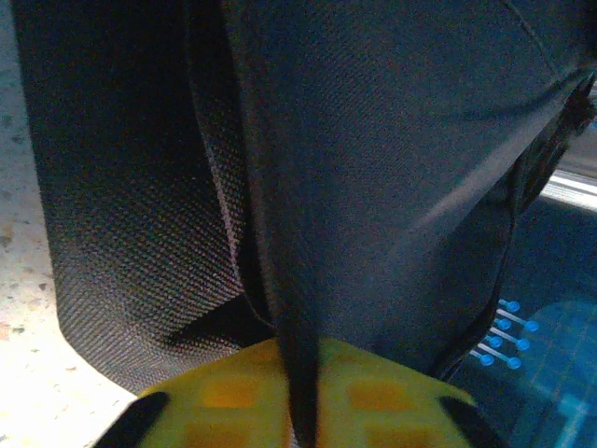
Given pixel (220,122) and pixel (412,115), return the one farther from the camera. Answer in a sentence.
As for pixel (220,122) and pixel (412,115), the farther away is pixel (412,115).
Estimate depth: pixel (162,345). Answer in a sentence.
The camera is separated from pixel (162,345) by 89 millimeters.
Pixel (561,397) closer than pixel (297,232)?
No
